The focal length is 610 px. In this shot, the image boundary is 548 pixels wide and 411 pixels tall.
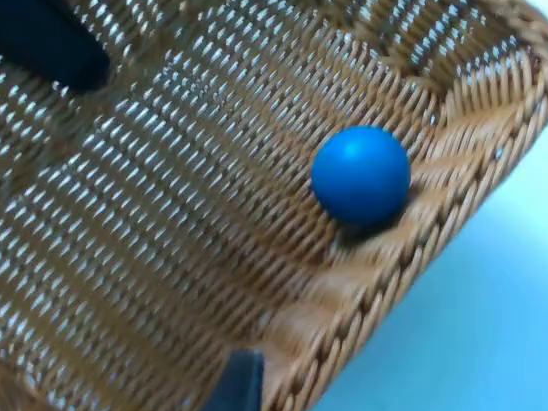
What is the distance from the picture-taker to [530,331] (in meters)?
0.350

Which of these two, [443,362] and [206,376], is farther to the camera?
[443,362]

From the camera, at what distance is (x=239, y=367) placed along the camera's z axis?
0.105m

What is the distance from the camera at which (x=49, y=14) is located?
0.261m

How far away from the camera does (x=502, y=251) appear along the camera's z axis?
1.184 feet

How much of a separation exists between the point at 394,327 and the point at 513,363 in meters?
0.069

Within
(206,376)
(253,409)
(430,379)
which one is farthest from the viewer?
(430,379)

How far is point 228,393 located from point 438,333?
27.6 cm

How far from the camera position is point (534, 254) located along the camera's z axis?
361 mm

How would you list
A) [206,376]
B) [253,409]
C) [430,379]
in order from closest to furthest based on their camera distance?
[253,409] → [206,376] → [430,379]

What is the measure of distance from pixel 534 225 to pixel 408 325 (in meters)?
0.098

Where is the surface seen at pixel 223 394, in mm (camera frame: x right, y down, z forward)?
(-8, 29, 94)

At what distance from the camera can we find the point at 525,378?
343 mm

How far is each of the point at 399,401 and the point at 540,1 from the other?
0.272m

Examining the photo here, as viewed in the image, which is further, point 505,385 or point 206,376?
point 505,385

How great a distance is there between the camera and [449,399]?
338 millimetres

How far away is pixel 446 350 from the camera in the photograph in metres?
0.345

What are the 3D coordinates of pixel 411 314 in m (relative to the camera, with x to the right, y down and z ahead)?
(0.079, 0.063, 0.349)

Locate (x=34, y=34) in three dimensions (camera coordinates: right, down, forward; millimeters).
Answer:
(-100, -71, 259)

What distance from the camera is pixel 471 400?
0.339 meters

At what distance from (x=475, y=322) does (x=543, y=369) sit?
4.5 cm

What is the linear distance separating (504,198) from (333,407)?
160 millimetres
